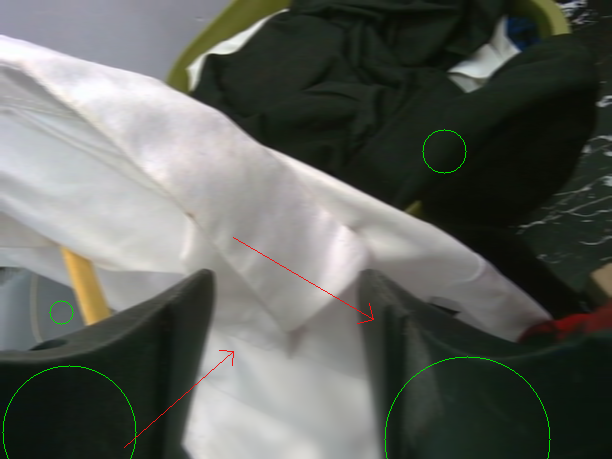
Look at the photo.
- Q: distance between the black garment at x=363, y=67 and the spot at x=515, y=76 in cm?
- A string stretched from the black garment at x=363, y=67 to the spot at x=515, y=76 would measure 11.0 centimetres.
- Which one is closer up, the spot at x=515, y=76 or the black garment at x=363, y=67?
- The nearer to the camera, of the spot at x=515, y=76 and the black garment at x=363, y=67, is the spot at x=515, y=76.
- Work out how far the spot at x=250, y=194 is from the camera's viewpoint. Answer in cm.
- The camera depth at the spot at x=250, y=194 is 15.1 centimetres.
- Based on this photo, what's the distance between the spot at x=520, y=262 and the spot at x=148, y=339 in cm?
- From the spot at x=520, y=262 to the spot at x=148, y=339 it is 26.0 centimetres.
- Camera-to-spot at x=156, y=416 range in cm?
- The spot at x=156, y=416 is at a depth of 9.2 centimetres.
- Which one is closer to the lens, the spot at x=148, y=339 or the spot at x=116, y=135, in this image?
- Between the spot at x=148, y=339 and the spot at x=116, y=135, the one that comes first in depth is the spot at x=148, y=339.
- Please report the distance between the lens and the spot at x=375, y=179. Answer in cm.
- The camera depth at the spot at x=375, y=179 is 23.4 centimetres.
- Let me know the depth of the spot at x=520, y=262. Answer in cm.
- From the lens, the spot at x=520, y=262 is about 26.6 centimetres away.
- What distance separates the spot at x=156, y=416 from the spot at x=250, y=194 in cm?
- The 3D distance between the spot at x=156, y=416 and the spot at x=250, y=194 comes to 8.6 centimetres.
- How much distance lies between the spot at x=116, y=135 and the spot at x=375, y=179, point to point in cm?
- The Euclidean distance from the spot at x=116, y=135 to the spot at x=375, y=179 measures 14.7 centimetres.
